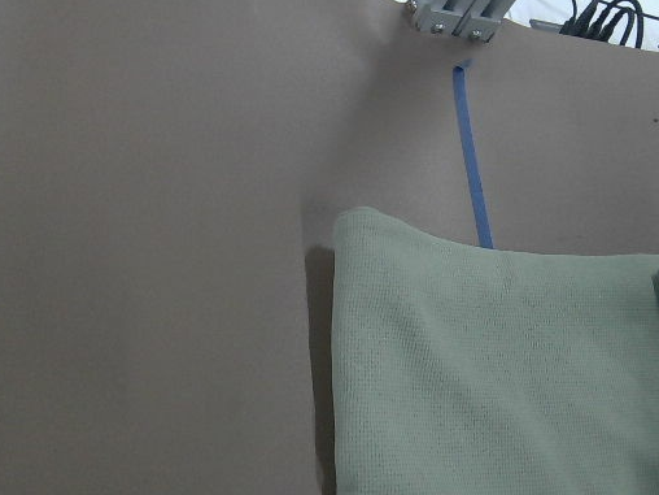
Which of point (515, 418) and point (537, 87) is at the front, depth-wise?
point (515, 418)
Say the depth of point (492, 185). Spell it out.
seventeen inches
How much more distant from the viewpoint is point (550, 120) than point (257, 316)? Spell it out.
six inches
